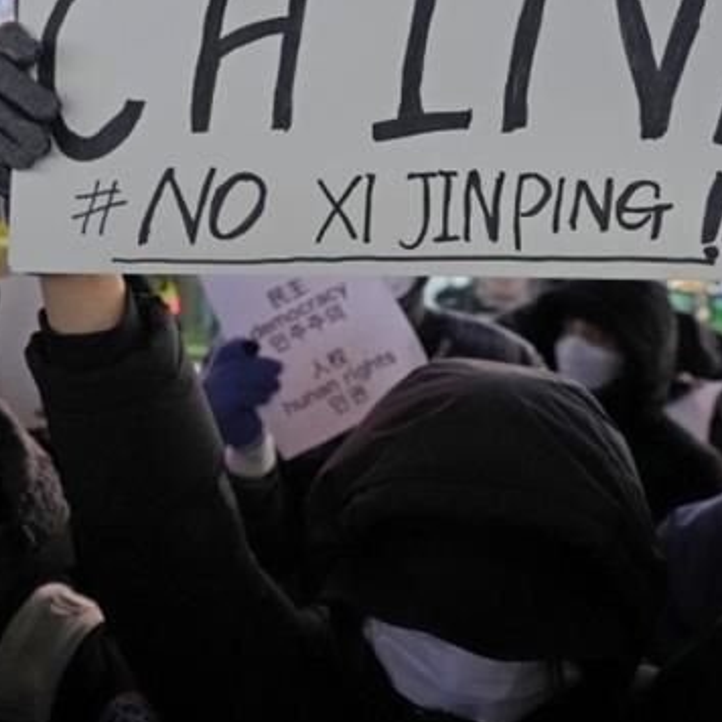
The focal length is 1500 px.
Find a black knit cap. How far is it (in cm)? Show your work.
Position in the image: (491, 516)
Edge pixels: (333, 455), (658, 585)
Size in pixels = sqrt((658 - 333)^2 + (585 - 455)^2) = 350 px
Physical size ≈ 25.3 cm
Distance = focal length * physical size / size in pixels = 1500 * 25.3 / 350 = 108.4 cm
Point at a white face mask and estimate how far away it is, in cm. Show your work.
Position in the image: (465, 678)
Edge pixels: (370, 650), (556, 696)
Size in pixels = sqrt((556 - 370)^2 + (696 - 650)^2) = 192 px
Physical size ≈ 13.9 cm
Distance = focal length * physical size / size in pixels = 1500 * 13.9 / 192 = 108.6 cm
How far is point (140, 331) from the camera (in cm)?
109.9
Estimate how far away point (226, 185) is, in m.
0.98
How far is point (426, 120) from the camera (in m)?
0.94
